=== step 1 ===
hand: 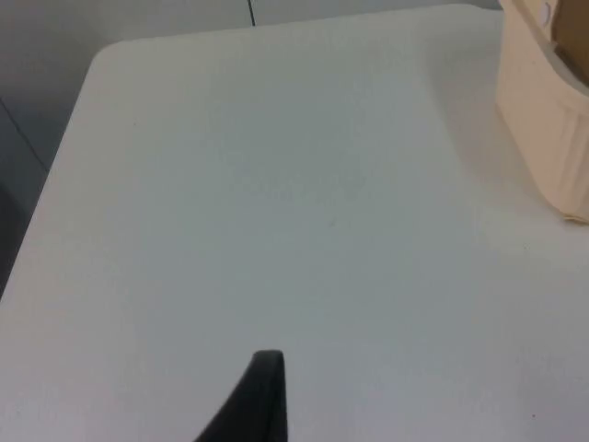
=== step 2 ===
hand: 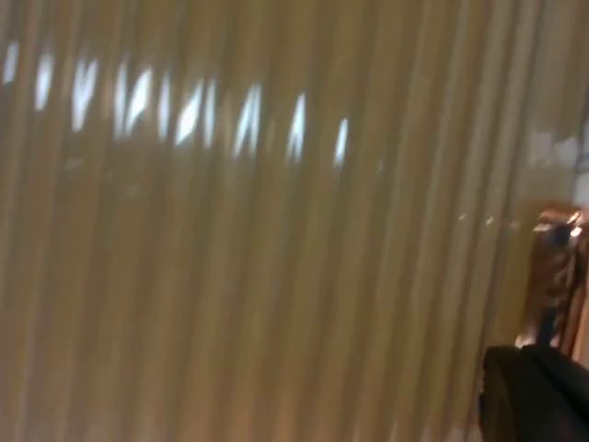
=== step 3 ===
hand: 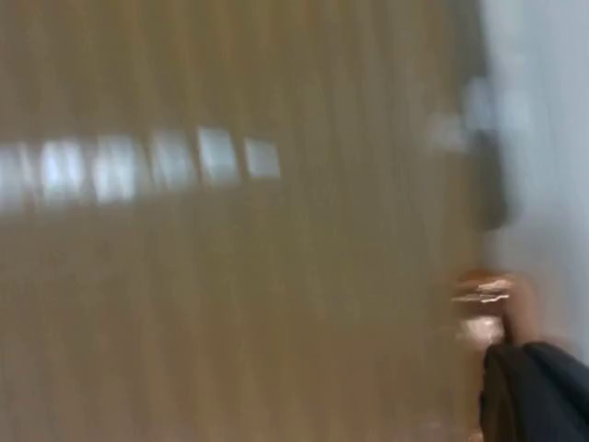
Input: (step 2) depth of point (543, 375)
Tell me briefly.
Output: Point (543, 375) sits 102 mm from the camera.
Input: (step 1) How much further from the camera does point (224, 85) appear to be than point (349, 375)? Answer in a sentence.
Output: From the camera, point (224, 85) is more distant than point (349, 375) by 259 mm.
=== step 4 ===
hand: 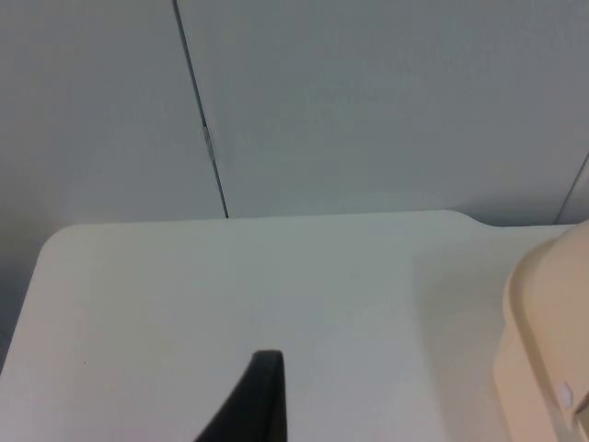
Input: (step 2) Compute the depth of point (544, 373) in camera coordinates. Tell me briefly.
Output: The camera sees point (544, 373) at a depth of 103 mm.
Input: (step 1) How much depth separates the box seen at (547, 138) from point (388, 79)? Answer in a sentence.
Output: With the box seen at (547, 138) set to zero depth, point (388, 79) sits at 178 mm.
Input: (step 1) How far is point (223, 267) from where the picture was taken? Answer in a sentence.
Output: From where the picture was taken, point (223, 267) is about 495 mm away.
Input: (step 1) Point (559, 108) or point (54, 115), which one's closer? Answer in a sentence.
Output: Between point (54, 115) and point (559, 108), the one closer to the camera is point (559, 108).
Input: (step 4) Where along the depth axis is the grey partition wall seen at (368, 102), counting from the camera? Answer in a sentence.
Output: Judging by eye, the grey partition wall seen at (368, 102) is 538 mm from the camera.
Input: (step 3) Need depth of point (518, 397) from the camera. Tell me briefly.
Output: The camera sees point (518, 397) at a depth of 94 mm.
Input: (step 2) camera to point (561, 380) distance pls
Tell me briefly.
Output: Along the camera's viewing axis, point (561, 380) is 101 mm out.
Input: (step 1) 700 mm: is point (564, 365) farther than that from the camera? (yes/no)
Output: No
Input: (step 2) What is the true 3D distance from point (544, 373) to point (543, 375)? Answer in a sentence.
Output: The real-world distance between point (544, 373) and point (543, 375) is approximately 1 mm.
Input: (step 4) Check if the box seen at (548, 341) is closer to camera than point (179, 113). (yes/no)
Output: Yes
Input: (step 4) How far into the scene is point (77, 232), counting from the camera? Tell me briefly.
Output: Along the camera's viewing axis, point (77, 232) is 675 mm out.
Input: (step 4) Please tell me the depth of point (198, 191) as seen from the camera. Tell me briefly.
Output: From the lens, point (198, 191) is about 635 mm away.
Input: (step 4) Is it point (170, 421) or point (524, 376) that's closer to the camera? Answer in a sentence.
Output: Of point (524, 376) and point (170, 421), the one nearer the lens is point (524, 376).
